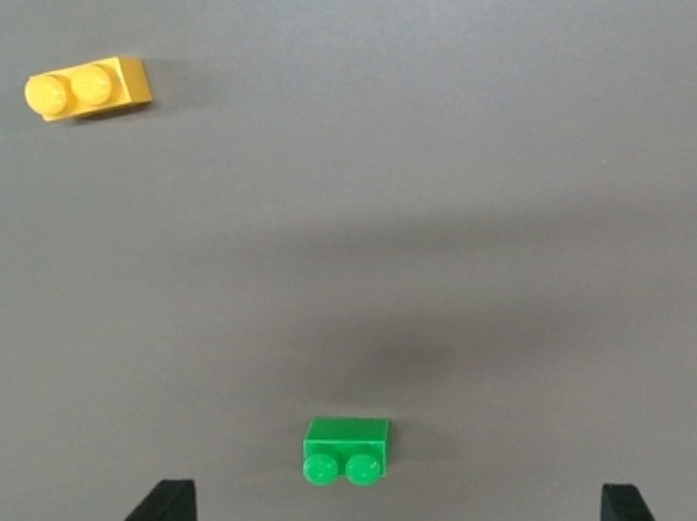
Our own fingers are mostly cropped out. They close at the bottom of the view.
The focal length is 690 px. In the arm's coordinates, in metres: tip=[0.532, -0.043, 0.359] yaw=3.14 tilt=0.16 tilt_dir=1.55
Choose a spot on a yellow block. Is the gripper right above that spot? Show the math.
Yellow block: pixel (89, 89)
Where the gripper would land: (433, 199)
Gap right in the image ≈ -0.225 m
Gap up in the image ≈ 0.090 m
Image right, in the arm's axes = (cos(yaw), sin(yaw)) = (cos(3.14), sin(3.14)) = (-1.000, 0.002)
Image up, in the arm's axes = (-sin(yaw), cos(yaw)) = (-0.002, -1.000)
Move = gap right × image right + gap up × image up = -0.225 × (-1.000, 0.002) + 0.090 × (-0.002, -1.000) = (0.225, -0.090) m
Goal = tip + move = (0.532, -0.043) + (0.225, -0.090) = (0.757, -0.133) m
Length of the move = √(0.225² + (-0.090)²) = 0.242 m
Lined up (within 0.02 m)? 0.242 ≥ 0.02, so no
